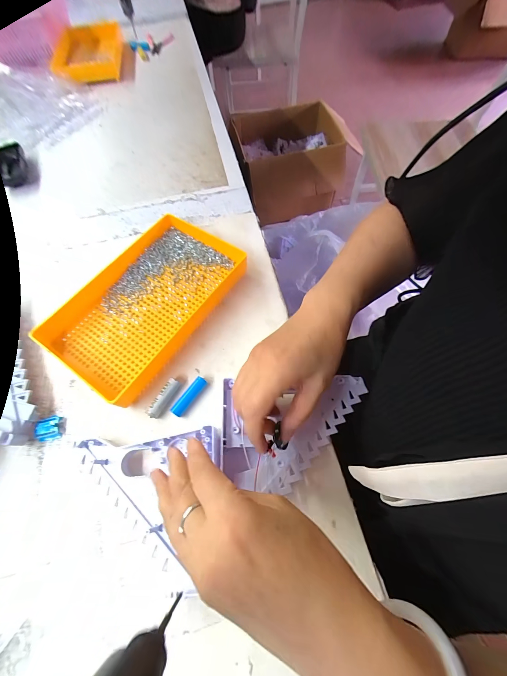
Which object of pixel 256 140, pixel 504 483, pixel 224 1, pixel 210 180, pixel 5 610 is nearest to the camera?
pixel 504 483

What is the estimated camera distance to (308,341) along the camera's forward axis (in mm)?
235

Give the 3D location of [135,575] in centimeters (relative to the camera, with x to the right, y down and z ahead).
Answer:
(-10.6, 21.4, 25.2)

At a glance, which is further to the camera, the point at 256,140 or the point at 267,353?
the point at 256,140

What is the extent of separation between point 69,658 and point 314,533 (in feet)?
0.813

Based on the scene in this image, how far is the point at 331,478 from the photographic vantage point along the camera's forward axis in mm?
283

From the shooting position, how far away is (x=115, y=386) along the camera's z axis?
32.4cm

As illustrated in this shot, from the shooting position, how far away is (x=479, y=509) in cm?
16.1

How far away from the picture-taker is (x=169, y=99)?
61.9 cm

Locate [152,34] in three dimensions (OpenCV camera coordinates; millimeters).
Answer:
(-264, -791, 729)

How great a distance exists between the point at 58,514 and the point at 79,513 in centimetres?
2.1

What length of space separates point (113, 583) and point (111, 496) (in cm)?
7.1

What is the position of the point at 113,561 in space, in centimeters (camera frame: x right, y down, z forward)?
(-13.0, 20.8, 26.1)

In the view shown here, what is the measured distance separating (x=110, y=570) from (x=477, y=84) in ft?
9.655

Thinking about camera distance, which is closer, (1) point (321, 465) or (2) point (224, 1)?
(1) point (321, 465)

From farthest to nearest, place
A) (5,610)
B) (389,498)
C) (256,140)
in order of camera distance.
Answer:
(256,140) → (5,610) → (389,498)

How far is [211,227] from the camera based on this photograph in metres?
0.446

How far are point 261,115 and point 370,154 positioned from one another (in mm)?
494

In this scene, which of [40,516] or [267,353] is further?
[40,516]

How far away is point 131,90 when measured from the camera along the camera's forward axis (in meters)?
0.663

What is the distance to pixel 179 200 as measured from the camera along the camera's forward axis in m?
0.477

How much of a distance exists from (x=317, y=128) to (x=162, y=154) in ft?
3.697

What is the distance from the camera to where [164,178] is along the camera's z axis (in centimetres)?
50.1
